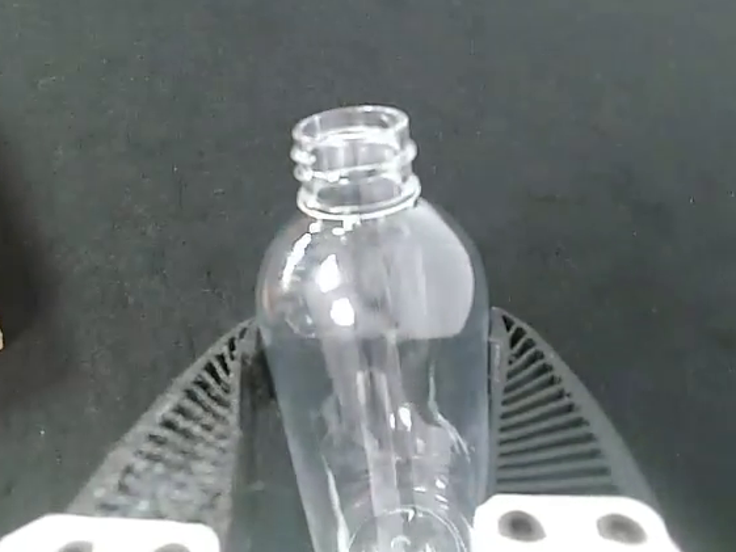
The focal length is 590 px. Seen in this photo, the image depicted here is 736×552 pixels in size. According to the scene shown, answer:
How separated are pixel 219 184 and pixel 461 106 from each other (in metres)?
0.124

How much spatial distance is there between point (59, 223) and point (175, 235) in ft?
0.189

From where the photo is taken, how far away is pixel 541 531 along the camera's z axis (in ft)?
0.252

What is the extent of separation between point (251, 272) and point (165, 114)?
0.104m

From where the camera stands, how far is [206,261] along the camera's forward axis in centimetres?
26.9

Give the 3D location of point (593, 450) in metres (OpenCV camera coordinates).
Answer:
(0.034, 0.026, 0.091)

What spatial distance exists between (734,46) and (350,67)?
19.1 cm

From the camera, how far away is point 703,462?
0.721 feet

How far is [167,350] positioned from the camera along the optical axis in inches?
9.98

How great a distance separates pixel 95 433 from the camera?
24.3cm

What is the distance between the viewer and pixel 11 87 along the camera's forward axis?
1.056ft

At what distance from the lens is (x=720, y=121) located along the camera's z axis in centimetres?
27.5

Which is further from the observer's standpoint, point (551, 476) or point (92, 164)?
point (92, 164)

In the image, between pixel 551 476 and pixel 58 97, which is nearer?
pixel 551 476

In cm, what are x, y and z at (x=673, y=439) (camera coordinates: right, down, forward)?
(11.4, 6.1, 22.4)

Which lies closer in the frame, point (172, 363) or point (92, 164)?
point (172, 363)

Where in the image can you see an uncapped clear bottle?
[366, 344]

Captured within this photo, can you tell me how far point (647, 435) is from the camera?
8.86 inches
